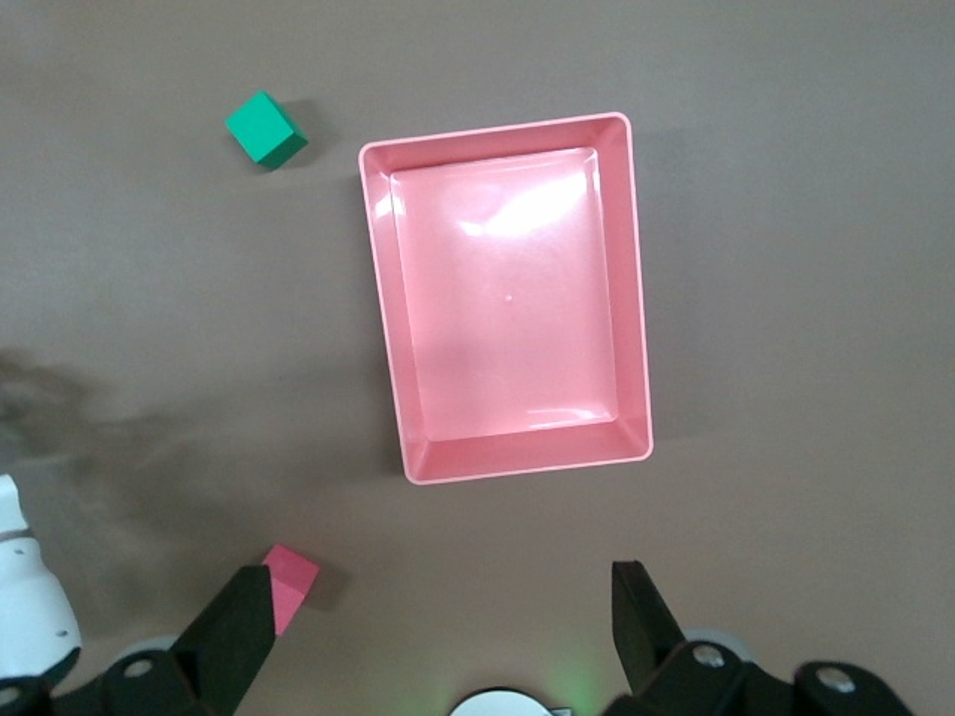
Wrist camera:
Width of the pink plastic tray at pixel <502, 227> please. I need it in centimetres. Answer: 24.4 centimetres
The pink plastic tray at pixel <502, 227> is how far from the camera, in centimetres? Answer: 61.0 centimetres
